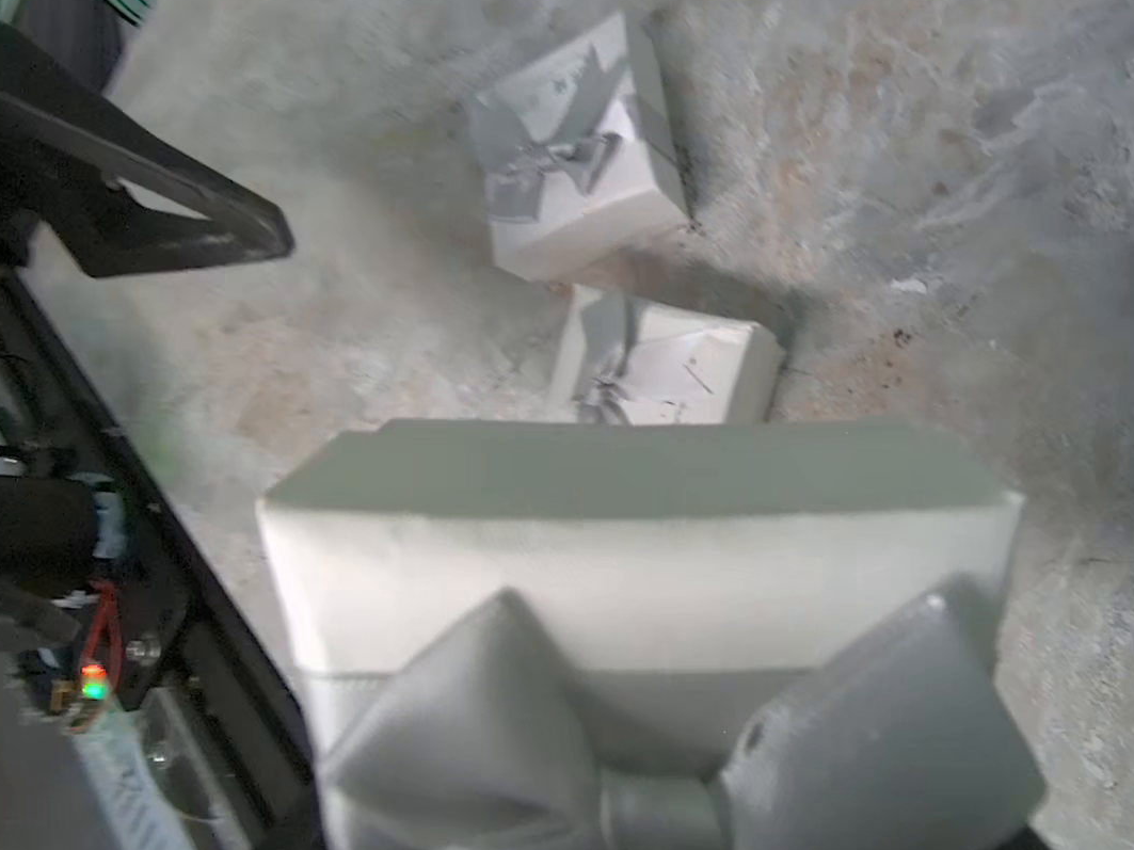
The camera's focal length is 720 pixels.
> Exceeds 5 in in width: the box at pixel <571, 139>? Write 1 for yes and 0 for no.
0
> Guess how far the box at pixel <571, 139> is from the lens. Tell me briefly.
The box at pixel <571, 139> sits 27.7 cm from the camera.
